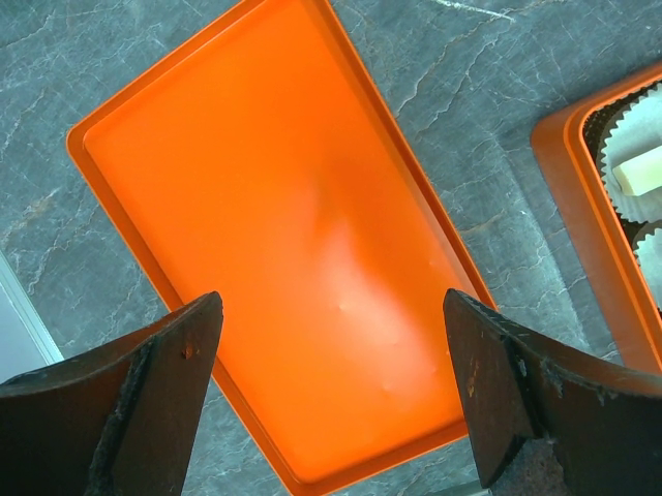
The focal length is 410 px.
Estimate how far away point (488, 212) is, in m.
0.265
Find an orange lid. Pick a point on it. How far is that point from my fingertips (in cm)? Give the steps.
Where the fingertips would meet: at (332, 300), depth ≈ 14.9 cm
Orange lid: at (291, 207), depth ≈ 27.9 cm
Forward = object depth - fingertip depth = 27.9 - 14.9 = 13.0 cm
Right of the fingertips ≈ -3.0 cm
Down from the fingertips ≈ -4.8 cm
Distance = sqrt(forward^2 + right^2 + down^2) = sqrt(13.0^2 + (-3.0)^2 + (-4.8)^2) = 14.2 cm
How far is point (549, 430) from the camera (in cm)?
7.7
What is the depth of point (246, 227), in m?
0.286
